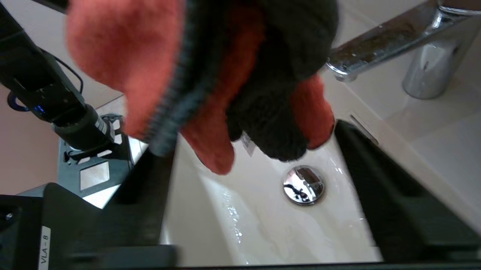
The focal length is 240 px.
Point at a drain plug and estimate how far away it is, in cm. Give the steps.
Position in the image: (303, 181)
Edge pixels: (289, 198), (319, 171)
Size in the image = √((319 - 289)² + (198 - 171)²) = 40 px
Physical size ≈ 7.0 cm
Distance from the camera = focal length × physical size / size in the image = 240 × 7.0 / 40 = 42.0 cm
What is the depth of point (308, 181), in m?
0.415
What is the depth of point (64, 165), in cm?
51.9
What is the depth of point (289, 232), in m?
0.387
